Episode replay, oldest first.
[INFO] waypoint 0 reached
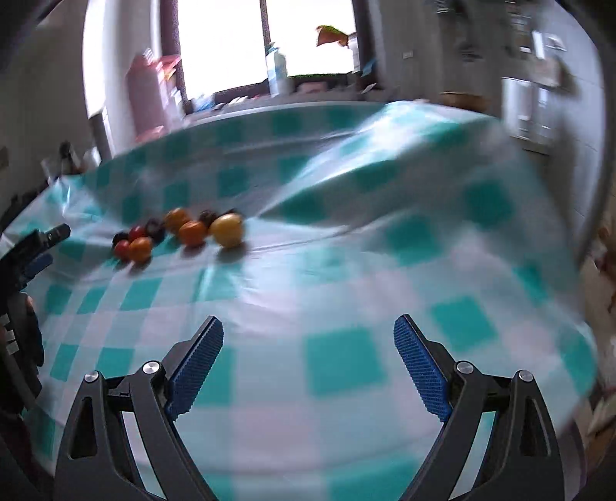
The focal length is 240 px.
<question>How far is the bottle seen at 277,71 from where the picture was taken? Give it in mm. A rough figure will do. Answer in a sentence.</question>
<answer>I'd estimate 793 millimetres.</answer>
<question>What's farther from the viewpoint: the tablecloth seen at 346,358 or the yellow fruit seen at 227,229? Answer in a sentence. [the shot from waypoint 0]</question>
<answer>It's the yellow fruit.</answer>
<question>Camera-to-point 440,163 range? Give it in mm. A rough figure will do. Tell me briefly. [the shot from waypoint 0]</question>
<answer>About 241 millimetres from the camera.</answer>
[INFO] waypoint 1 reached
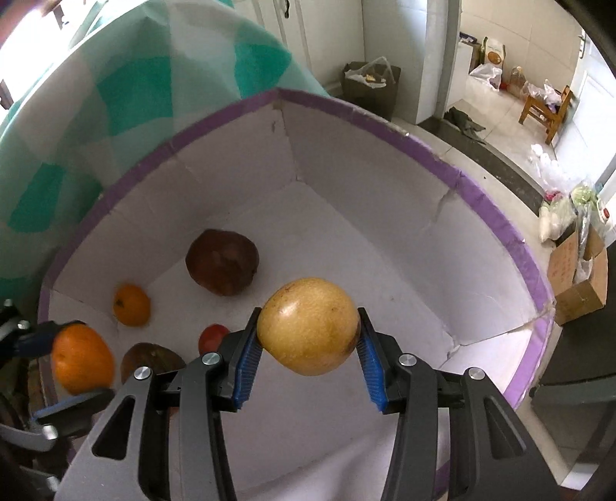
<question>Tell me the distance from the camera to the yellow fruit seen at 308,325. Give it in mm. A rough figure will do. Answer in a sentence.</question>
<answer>I'd say 86 millimetres.</answer>
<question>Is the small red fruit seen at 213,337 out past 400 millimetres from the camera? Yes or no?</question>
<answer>no</answer>
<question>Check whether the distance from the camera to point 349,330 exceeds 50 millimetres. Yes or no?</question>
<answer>yes</answer>
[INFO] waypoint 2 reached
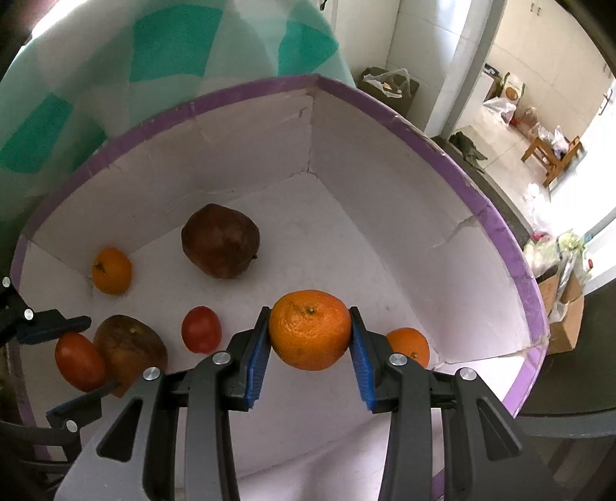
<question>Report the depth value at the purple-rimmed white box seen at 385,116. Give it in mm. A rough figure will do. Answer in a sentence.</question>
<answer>It's 130 millimetres away.</answer>
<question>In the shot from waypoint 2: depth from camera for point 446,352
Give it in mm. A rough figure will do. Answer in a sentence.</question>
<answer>The camera is 160 millimetres from point 446,352.</answer>
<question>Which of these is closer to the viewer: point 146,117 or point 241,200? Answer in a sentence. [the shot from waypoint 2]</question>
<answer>Point 146,117 is closer.</answer>
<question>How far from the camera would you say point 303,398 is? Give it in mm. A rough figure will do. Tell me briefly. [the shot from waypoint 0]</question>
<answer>Approximately 144 millimetres.</answer>
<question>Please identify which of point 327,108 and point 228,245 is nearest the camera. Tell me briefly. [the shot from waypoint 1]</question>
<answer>point 327,108</answer>
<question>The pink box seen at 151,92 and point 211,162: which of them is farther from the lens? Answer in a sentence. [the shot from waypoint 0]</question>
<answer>I'd go with the pink box seen at 151,92.</answer>
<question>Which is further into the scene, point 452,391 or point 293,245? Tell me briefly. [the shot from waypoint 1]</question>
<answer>Point 293,245, by depth.</answer>
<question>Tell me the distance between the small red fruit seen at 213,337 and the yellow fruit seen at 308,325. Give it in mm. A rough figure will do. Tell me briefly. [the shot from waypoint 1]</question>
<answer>Somewhere around 115 millimetres.</answer>
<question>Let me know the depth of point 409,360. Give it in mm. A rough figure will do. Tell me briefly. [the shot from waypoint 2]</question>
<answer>Somewhere near 75 millimetres.</answer>
